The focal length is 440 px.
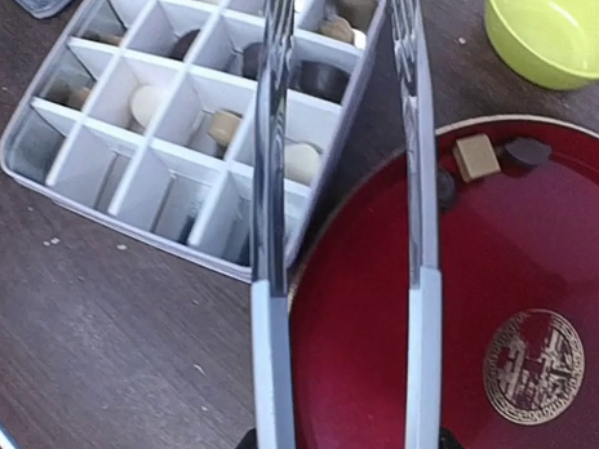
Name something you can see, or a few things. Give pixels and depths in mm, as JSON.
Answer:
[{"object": "chocolate", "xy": [301, 161], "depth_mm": 235}, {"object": "gold emblem", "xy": [540, 365], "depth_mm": 223}]

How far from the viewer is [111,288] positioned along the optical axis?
9.77 inches

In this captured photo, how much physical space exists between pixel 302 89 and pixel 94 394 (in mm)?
221

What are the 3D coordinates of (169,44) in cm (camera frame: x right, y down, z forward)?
(-8.8, -11.8, 26.5)

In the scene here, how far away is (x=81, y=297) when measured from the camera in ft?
0.812

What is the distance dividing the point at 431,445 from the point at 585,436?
0.229 m

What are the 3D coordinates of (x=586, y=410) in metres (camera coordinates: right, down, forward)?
(0.175, 0.119, 0.214)

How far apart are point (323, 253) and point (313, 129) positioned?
6.6cm

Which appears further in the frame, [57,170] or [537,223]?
[537,223]

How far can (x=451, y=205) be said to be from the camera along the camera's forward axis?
24.1 cm

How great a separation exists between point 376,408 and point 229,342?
0.089 meters

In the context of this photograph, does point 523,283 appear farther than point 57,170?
Yes

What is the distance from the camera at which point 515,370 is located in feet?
0.732

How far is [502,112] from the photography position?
0.264 metres

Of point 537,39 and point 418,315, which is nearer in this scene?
point 418,315

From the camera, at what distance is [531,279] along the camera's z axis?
0.235 meters

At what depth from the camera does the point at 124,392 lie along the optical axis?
23.4 centimetres

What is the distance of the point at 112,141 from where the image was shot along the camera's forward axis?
0.744 feet
